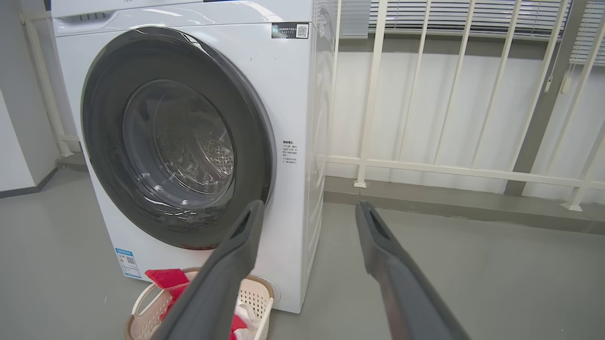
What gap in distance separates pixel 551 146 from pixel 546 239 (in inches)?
22.53

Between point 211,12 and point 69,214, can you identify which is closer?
point 211,12

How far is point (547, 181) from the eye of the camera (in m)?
1.20

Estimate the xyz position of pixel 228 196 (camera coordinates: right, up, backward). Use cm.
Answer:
(-17.2, -2.0, -54.8)

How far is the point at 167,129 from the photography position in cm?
56.0

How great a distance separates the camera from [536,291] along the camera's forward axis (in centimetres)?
76.5

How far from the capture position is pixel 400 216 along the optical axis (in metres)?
1.24

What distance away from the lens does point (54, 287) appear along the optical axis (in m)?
0.73

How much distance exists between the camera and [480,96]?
122.7 centimetres

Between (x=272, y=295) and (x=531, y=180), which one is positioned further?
(x=531, y=180)

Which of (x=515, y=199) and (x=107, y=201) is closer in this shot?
(x=107, y=201)

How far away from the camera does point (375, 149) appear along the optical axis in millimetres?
1445

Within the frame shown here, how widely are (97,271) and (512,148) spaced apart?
209.4cm

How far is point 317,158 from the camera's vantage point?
2.135 feet

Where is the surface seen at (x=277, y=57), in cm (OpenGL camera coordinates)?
(-4.3, 23.8, -41.9)

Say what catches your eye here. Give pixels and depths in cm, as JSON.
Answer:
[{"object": "machine", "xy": [288, 94], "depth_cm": 43.8}, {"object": "white railing", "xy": [425, 165], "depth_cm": 133.3}]

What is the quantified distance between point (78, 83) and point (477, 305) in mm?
1271

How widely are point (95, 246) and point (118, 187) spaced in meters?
0.59
